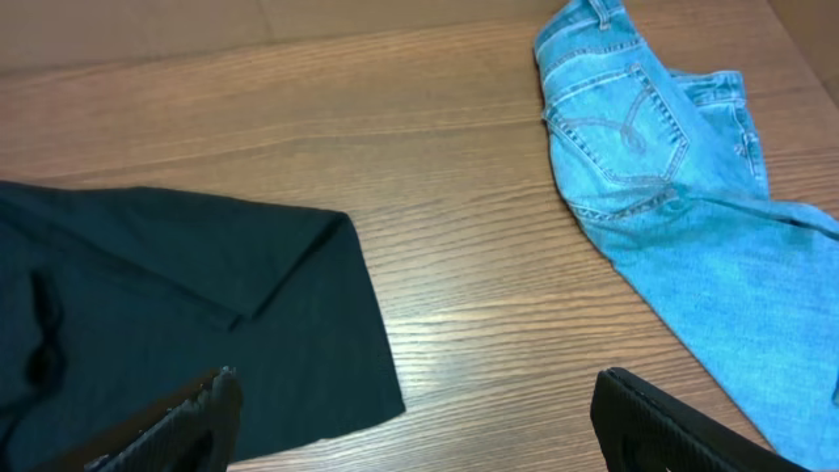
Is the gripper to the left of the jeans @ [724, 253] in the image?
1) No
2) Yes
2) Yes
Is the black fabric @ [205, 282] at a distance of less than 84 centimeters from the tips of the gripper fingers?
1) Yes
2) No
1) Yes
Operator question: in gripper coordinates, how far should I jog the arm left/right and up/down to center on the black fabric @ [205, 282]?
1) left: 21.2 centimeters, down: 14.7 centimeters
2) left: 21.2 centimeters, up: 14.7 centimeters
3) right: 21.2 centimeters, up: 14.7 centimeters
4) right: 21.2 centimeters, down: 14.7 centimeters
1) left: 21.2 centimeters, down: 14.7 centimeters
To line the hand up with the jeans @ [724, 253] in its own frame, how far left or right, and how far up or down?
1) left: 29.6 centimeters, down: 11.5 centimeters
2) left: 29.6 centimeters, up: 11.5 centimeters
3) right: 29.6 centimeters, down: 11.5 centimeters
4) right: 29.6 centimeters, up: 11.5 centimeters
3) right: 29.6 centimeters, down: 11.5 centimeters
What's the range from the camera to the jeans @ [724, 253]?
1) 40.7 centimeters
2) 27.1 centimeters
1) 40.7 centimeters
